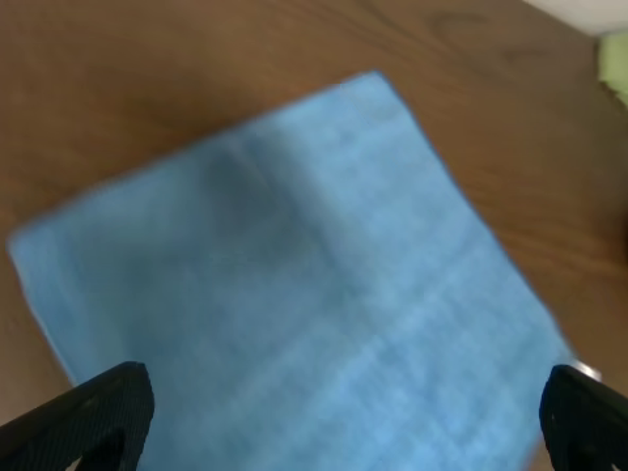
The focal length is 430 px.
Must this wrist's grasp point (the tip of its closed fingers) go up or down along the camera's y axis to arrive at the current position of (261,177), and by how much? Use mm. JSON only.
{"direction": "up", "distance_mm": 72}

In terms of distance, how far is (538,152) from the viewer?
0.424 meters

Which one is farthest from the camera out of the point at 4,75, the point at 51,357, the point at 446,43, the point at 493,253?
the point at 446,43

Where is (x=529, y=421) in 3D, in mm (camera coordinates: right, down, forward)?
(167, 144, 315)

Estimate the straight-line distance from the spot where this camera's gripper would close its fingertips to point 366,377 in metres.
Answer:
0.188

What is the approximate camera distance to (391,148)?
339mm

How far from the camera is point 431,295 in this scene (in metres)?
0.313

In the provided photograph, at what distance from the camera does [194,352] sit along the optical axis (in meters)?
0.235

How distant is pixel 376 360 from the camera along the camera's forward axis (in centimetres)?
27.8

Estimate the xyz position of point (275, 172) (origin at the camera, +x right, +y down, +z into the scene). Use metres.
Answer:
(-0.025, -0.043, 0.289)

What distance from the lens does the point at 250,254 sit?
0.265 meters

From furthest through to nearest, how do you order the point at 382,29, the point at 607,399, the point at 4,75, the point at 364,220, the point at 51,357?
1. the point at 382,29
2. the point at 364,220
3. the point at 4,75
4. the point at 51,357
5. the point at 607,399

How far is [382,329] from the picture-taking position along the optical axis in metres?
0.287

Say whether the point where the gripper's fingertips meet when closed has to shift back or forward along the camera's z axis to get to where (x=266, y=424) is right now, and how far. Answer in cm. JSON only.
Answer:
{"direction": "forward", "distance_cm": 14.4}

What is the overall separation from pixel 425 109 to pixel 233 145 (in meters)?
0.183

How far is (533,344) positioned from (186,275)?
11.04 inches

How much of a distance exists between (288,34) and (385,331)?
0.235 meters

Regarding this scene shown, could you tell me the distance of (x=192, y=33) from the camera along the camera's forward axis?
0.294 m

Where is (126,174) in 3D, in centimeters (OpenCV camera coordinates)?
(-10.6, -3.5, 24.8)

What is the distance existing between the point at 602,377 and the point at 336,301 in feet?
0.905

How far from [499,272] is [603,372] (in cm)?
14.5

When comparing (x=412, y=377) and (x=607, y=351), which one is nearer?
(x=412, y=377)

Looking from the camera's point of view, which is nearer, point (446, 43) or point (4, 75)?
point (4, 75)

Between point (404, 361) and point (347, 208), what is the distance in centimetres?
11.4

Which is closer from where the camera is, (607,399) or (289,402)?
(607,399)

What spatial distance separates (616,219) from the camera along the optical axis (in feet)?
1.481

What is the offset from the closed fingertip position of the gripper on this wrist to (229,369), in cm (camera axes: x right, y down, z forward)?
(-5.2, 4.1, 14.5)
